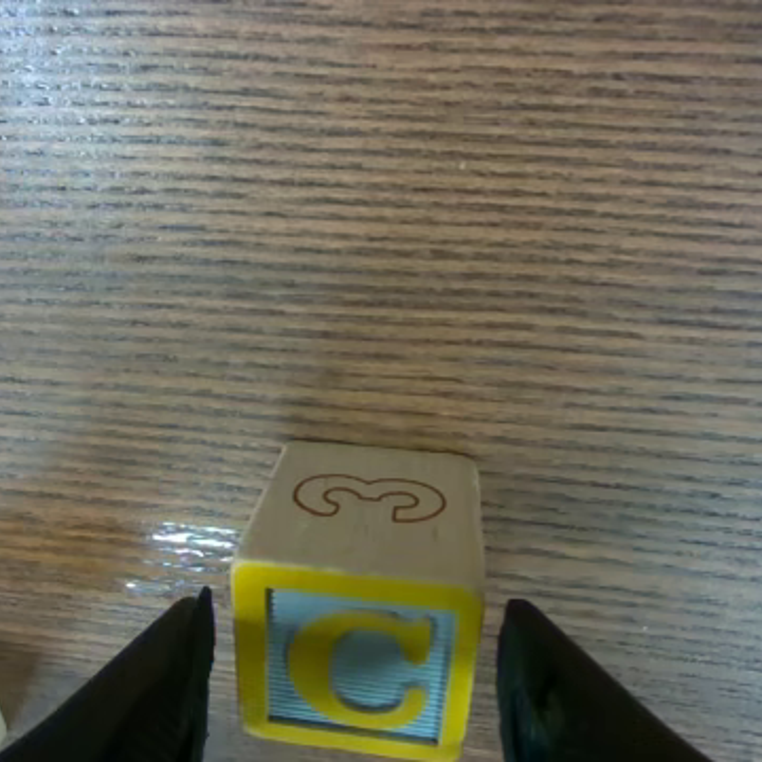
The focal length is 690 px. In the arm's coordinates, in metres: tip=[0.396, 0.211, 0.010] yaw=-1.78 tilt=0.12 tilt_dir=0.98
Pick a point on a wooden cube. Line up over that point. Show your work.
Wooden cube: at (358, 559)
Where the gripper would land: (354, 631)
Error right in the picture ≈ 0.002 m
Error up in the picture ≈ 0.017 m
Picture right, in the arm's axes = (cos(yaw), sin(yaw)) = (cos(-1.78), sin(-1.78)) = (-0.208, -0.978)
Picture up, in the arm's axes = (-sin(yaw), cos(yaw)) = (0.978, -0.208)
Move = error right * picture right + error up * picture up = 0.002 * (-0.208, -0.978) + 0.017 * (0.978, -0.208) = (0.016, -0.005) m
New position = tip + move = (0.396, 0.211) + (0.016, -0.005) = (0.412, 0.206) m
Length of the move = sqrt(0.016^2 + (-0.005)^2) = 0.017 m
Lined up before moving (within 0.02 m)? 0.017 < 0.02, so yes
